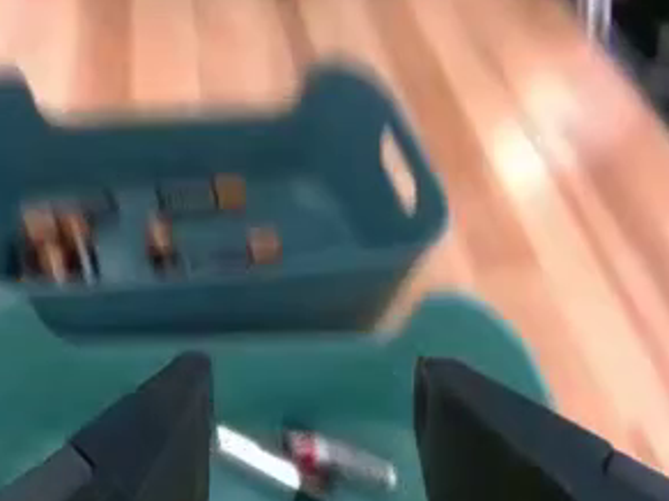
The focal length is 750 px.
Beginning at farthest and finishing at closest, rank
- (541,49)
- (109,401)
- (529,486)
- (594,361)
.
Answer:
(541,49)
(594,361)
(109,401)
(529,486)

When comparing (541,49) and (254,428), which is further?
(541,49)

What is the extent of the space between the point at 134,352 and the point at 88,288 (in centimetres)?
3.5

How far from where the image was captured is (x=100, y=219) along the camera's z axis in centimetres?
37.3

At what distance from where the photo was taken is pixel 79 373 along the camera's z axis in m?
0.271

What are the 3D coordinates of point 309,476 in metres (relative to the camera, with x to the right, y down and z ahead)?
(-0.011, 0.089, 0.291)

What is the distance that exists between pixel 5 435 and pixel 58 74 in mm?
274

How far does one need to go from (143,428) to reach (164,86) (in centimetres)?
42.4

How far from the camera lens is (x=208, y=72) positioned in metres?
0.490

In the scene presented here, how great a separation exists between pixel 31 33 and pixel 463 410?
486mm

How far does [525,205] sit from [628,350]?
0.105 m

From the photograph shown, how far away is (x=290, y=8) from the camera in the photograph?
0.566 m

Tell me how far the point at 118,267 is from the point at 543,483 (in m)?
0.311

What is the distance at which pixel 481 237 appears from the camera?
0.422m

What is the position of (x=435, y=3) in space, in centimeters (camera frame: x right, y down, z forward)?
(7.8, -19.7, 60.8)

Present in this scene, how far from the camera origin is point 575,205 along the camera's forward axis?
457 mm

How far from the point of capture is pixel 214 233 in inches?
15.10

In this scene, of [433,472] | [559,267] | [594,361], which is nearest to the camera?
[433,472]

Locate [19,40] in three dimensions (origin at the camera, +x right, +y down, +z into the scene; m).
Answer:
(-0.212, -0.142, 0.482)

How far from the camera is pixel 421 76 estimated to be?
530 mm

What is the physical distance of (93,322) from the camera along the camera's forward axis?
0.263 metres

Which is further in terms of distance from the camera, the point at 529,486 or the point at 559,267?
the point at 559,267

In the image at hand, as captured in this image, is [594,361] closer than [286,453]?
No
